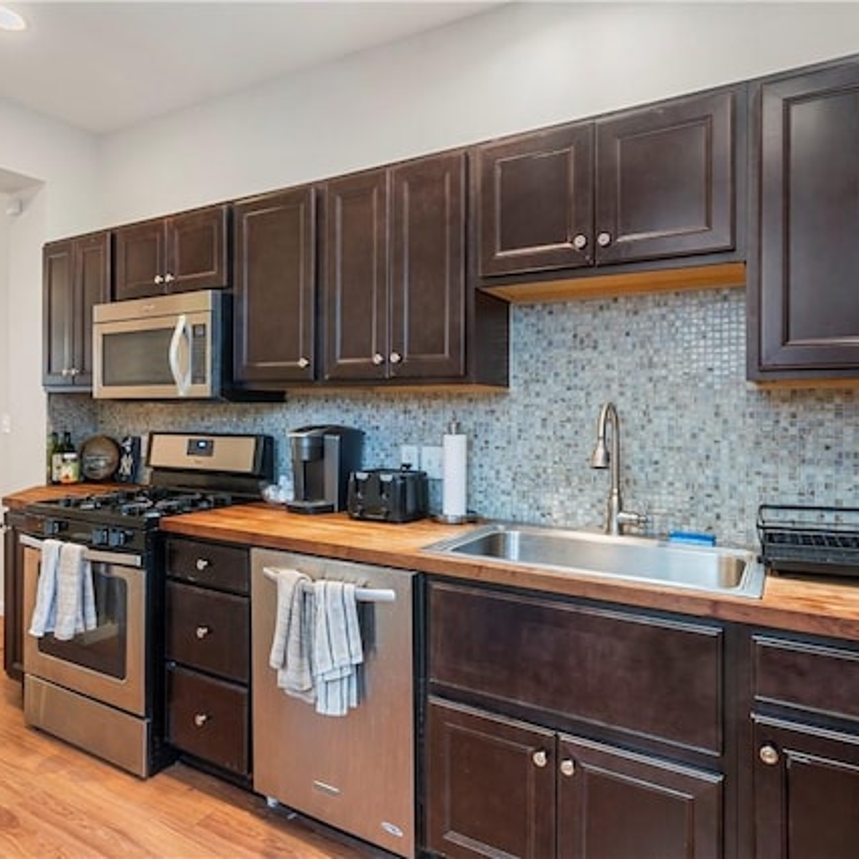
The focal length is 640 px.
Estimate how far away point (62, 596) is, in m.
2.438
